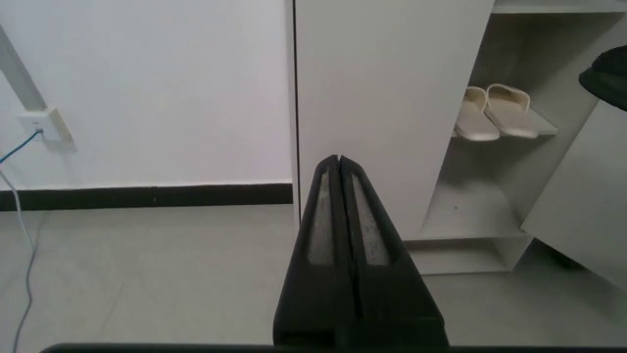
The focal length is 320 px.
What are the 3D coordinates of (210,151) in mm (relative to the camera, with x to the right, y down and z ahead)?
(-246, -70, 783)

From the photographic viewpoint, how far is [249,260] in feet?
2.47

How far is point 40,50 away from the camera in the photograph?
2.039 feet

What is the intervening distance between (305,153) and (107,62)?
0.48 metres

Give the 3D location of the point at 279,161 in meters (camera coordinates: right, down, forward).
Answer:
(-0.081, -0.048, 0.812)

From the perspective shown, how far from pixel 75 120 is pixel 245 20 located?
0.45 m

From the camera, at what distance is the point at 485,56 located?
667mm

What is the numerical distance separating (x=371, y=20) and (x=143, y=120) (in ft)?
1.88

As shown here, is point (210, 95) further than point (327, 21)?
Yes

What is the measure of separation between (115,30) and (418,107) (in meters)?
0.57

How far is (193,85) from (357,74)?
1.369 ft

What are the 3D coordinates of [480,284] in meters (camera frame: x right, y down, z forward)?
(0.373, 0.231, 0.711)

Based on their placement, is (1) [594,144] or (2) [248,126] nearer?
(1) [594,144]

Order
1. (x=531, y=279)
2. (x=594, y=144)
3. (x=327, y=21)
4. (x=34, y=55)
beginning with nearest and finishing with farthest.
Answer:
1. (x=327, y=21)
2. (x=594, y=144)
3. (x=34, y=55)
4. (x=531, y=279)

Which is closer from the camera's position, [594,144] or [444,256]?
[594,144]

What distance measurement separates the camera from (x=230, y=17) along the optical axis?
0.60m

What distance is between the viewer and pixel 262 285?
704 mm

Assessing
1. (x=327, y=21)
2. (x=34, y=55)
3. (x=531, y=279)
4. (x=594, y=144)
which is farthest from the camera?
(x=531, y=279)

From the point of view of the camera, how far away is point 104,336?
60.9 centimetres

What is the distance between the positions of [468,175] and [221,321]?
0.64 metres

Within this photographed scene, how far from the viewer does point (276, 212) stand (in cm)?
86.1

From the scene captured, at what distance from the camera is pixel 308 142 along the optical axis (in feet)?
1.51

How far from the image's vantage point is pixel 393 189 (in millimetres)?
538
